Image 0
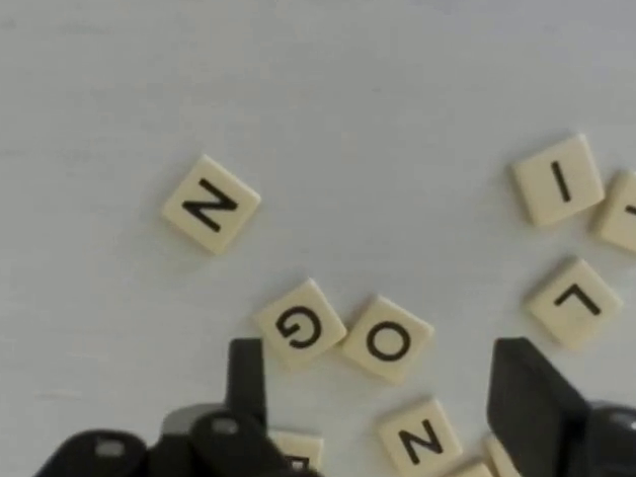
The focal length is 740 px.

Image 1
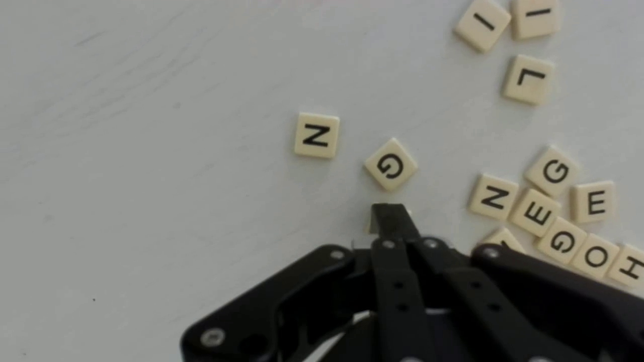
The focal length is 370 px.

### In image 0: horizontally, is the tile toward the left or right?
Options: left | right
left

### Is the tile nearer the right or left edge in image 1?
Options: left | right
right

